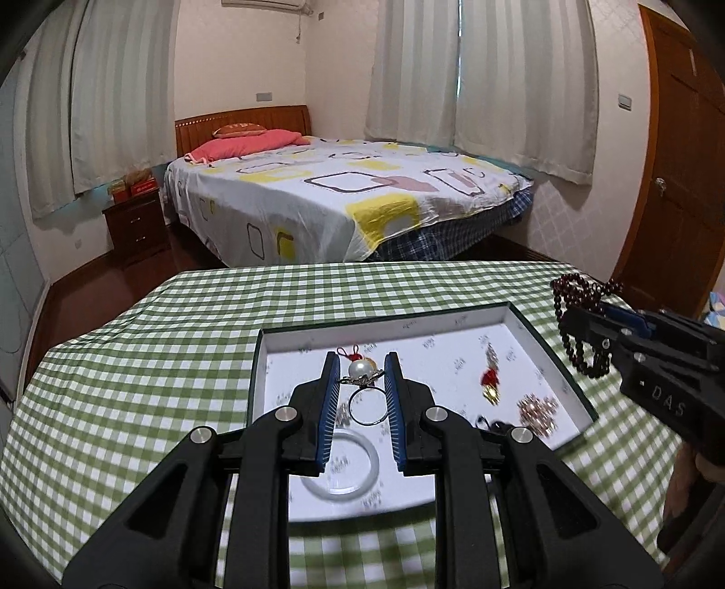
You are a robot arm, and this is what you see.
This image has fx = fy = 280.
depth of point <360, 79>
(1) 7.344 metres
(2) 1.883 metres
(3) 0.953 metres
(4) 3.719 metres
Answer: (2)
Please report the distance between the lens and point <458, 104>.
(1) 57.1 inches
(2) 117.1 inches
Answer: (1)
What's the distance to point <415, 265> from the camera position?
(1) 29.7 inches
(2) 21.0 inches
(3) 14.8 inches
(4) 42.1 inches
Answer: (2)
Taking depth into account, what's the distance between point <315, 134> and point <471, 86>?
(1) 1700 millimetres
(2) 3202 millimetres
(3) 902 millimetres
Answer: (1)
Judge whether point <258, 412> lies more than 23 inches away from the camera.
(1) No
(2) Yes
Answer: (1)
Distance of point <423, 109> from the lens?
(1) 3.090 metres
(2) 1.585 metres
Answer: (2)
